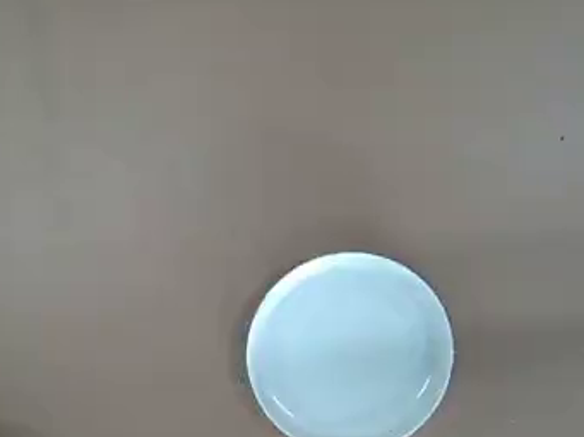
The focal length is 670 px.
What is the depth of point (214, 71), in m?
0.587
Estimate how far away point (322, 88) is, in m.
0.586
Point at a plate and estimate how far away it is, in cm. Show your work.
Location: (350, 347)
Edges: (247, 353), (452, 353)
Size in pixels = 452 - 247 = 205 px
Actual size ≈ 18.5 cm
Depth = focal length * actual size / size in pixels = 670 * 18.5 / 205 = 60.5 cm
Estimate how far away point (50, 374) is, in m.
0.629
